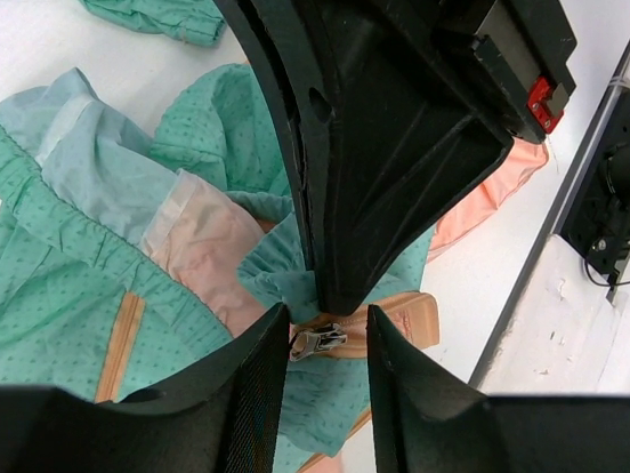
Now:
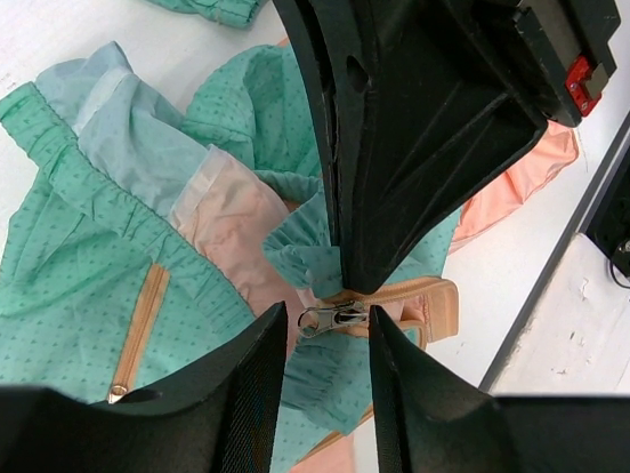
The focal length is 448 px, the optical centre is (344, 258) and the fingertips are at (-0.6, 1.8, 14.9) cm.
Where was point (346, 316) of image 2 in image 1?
[325, 339]
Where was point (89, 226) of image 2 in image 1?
[58, 258]
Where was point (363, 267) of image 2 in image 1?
[339, 290]
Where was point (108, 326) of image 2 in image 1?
[84, 356]
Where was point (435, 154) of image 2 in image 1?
[404, 176]
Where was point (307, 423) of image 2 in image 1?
[292, 445]
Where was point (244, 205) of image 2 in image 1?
[217, 229]
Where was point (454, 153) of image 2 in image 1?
[424, 173]
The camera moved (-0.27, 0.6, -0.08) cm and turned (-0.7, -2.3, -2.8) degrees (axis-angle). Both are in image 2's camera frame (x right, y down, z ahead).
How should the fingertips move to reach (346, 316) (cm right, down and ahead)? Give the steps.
Same point in image 1: (325, 339)
Lens distortion: small
Without the rotation = (325, 339) rotated by (0.7, 2.3, 2.8) degrees = (339, 333)
Disparity in y = 333 − 316 = 17 px
Pixels from centre = 333 − 258 = 75 px
Depth = (focal length × move down − pixels from centre × move ahead) ÷ disparity = (448 × 0.6 − 75 × (-0.08)) ÷ 17 = (268.8 − (-6)) ÷ 17 = 274.8 ÷ 17 = 16.2 cm
Right of the camera = (x − centre x) × depth ÷ focal length = (346 − 344) × 16.2 ÷ 448 = 0.1 cm
Down from the camera = (y − centre y) × depth ÷ focal length = (316 − 258) × 16.2 ÷ 448 = 2.1 cm
Offset = (right, down, depth) − fingertips = (0.1, 2.1, 16.2) − (-0.6, 1.8, 14.9) = (0.7, 0.3, 1.3) cm
Is that point where the fingertips would close? maybe
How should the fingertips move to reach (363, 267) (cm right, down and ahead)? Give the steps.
Same point in image 1: (339, 290)
Lens distortion: small
Without the rotation = (339, 290) rotated by (0.7, 2.3, 2.8) degrees = (356, 285)
Disparity in y = 285 − 267 = 18 px
Pixels from centre = 285 − 258 = 27 px
Depth = (focal length × move down − pixels from centre × move ahead) ÷ disparity = (448 × 0.6 − 27 × (-0.08)) ÷ 18 = (268.8 − (-2.16)) ÷ 18 = 270.96 ÷ 18 = 15.1 cm
Right of the camera = (x − centre x) × depth ÷ focal length = (363 − 344) × 15.1 ÷ 448 = 0.6 cm
Down from the camera = (y − centre y) × depth ÷ focal length = (267 − 258) × 15.1 ÷ 448 = 0.3 cm
Offset = (right, down, depth) − fingertips = (0.6, 0.3, 15.1) − (-0.6, 1.8, 14.9) = (1.2, -1.5, 0.2) cm
Is that point where the fingertips would close? maybe
